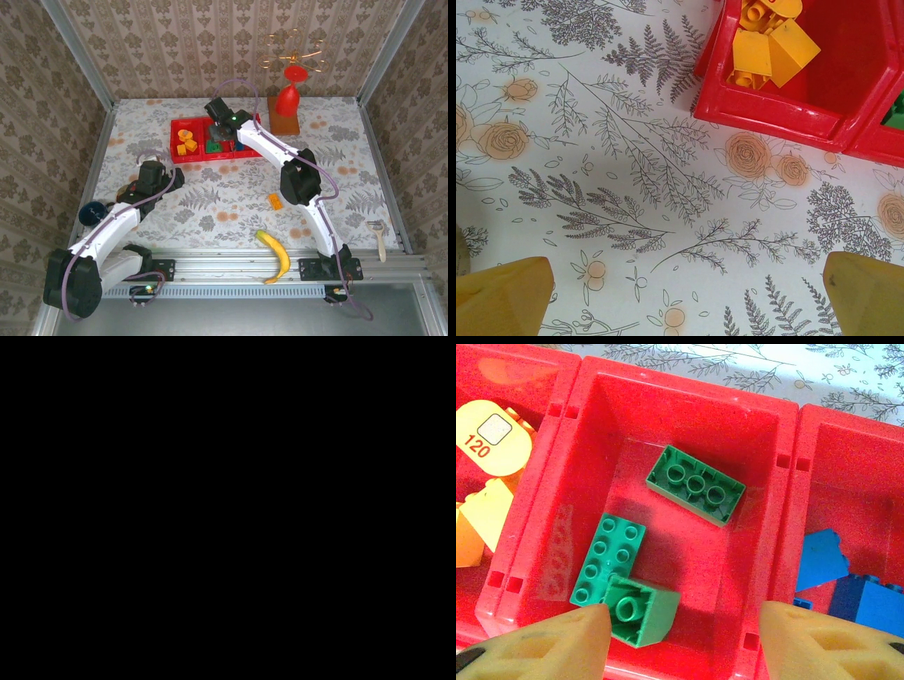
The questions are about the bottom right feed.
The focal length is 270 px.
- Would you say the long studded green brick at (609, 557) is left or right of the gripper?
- Left.
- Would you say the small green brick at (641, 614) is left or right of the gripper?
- Left.
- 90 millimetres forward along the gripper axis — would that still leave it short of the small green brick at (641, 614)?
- Nope.
